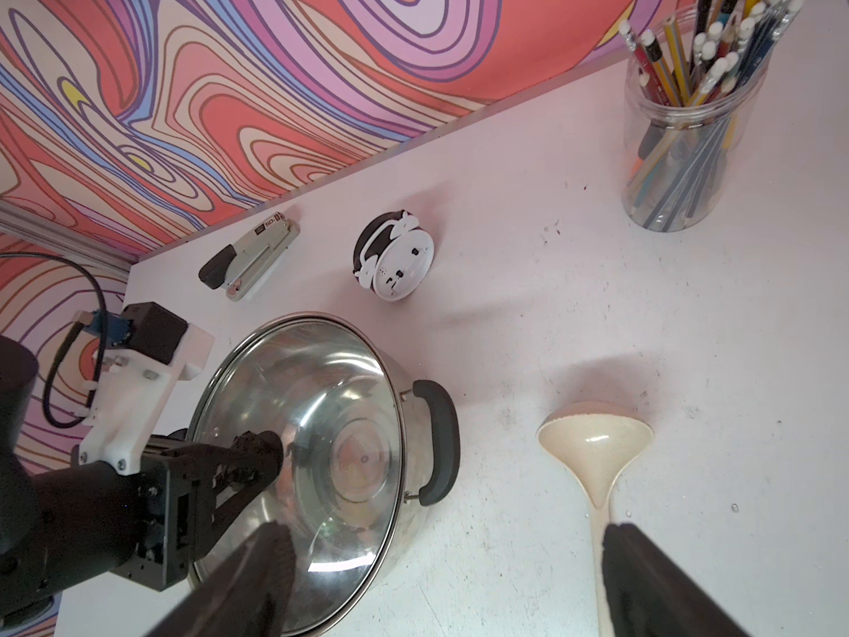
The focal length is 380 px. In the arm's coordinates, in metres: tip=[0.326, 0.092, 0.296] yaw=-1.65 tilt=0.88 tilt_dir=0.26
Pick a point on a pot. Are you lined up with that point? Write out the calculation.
Pot: at (365, 427)
Where the gripper would land if lowered straight down: (572, 497)
Offset right in the image ≈ -0.232 m
Offset up in the image ≈ 0.067 m
Image right, in the arm's axes = (cos(yaw), sin(yaw)) = (cos(-1.65), sin(-1.65)) = (-0.079, -0.997)
Image up, in the arm's axes = (-sin(yaw), cos(yaw)) = (0.997, -0.079)
Move = offset right × image right + offset up × image up = -0.232 × (-0.079, -0.997) + 0.067 × (0.997, -0.079) = (0.085, 0.226) m
Goal = tip + move = (0.326, 0.092) + (0.085, 0.226) = (0.411, 0.318) m
Length of the move = √(0.085² + 0.226²) = 0.241 m
Lined up (within 0.02 m)? 0.241 ≥ 0.02, so no
